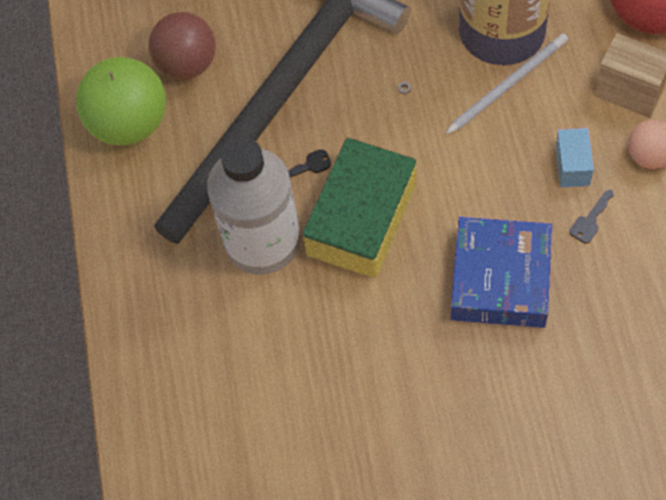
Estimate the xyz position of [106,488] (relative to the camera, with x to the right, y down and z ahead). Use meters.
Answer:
(-0.167, 0.176, 1.012)

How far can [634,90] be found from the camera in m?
1.098

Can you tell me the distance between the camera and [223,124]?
3.751 ft

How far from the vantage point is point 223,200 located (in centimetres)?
99.3

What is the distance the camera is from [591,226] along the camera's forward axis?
1.076 m

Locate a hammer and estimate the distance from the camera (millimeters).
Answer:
(288,74), 1132 millimeters

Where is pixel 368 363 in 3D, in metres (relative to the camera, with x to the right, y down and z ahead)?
(0.027, 0.087, 1.042)

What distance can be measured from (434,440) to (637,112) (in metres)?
0.332

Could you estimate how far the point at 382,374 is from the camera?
40.83 inches

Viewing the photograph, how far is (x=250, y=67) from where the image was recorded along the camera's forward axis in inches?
45.93

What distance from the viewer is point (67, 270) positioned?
2.012 m

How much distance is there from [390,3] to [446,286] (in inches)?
10.23

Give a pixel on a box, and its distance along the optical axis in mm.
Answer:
(501,272), 1038 mm

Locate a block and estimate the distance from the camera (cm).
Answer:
[633, 75], 108.1 cm

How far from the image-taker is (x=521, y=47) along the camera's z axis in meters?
1.131
